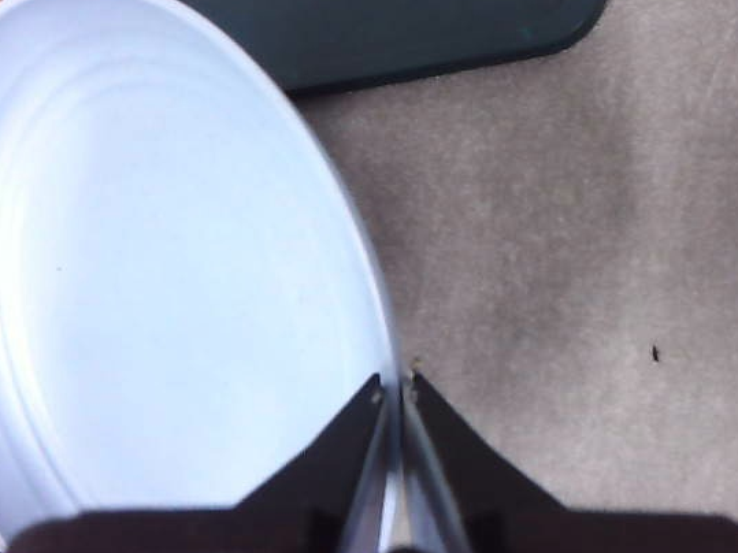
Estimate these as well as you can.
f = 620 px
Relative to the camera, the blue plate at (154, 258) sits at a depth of 0.189 metres.
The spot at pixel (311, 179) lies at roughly 0.152 metres from the camera.
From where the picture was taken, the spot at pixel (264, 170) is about 0.159 metres away.
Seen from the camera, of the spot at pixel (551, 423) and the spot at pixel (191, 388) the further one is the spot at pixel (551, 423).
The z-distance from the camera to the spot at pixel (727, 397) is 0.208 metres.
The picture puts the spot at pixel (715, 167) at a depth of 0.218 metres.
